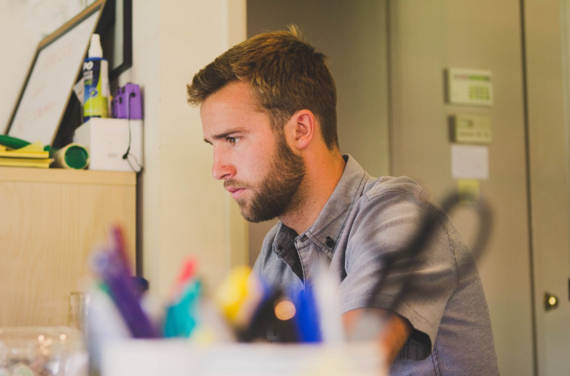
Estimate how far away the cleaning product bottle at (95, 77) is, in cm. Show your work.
Edges: (96, 33), (96, 117)
True size ≈ 23.1 cm
Apparent size = 117 - 33 = 84 px
Focal length ≈ 570 px
Depth = focal length · true size / apparent size = 570 · 23.1 / 84 = 156.8 cm
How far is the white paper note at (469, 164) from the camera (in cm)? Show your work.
Edges: (450, 162), (489, 162)
True size ≈ 13.0 cm
Apparent size = 489 - 450 = 39 px
Depth = focal length · true size / apparent size = 570 · 13.0 / 39 = 190.0 cm
